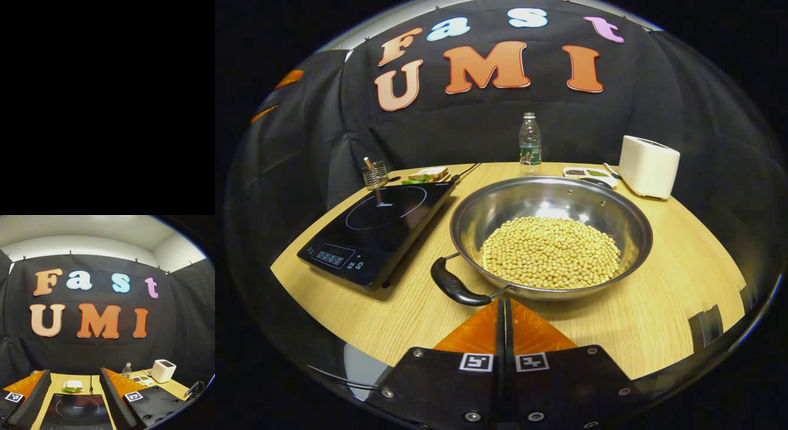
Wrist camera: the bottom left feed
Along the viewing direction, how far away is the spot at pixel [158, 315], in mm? 1020 mm
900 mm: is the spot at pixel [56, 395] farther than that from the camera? no
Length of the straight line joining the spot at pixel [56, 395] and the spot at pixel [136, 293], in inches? 43.0 in
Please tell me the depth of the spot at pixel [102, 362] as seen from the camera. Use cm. 85.5 cm
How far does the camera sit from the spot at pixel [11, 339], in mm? 600 mm
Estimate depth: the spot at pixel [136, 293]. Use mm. 960 mm
